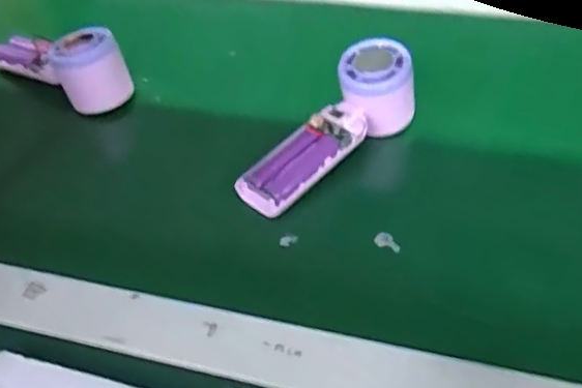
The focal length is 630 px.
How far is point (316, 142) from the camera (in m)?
0.455
